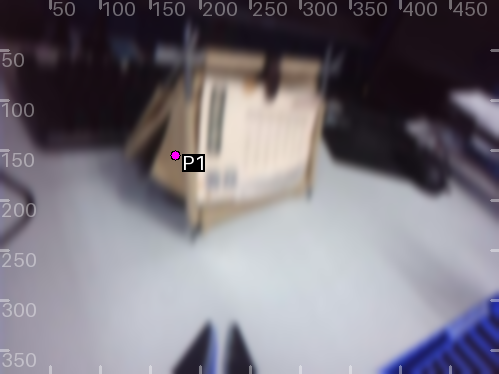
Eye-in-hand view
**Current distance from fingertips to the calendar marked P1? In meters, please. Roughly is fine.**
0.24 metres

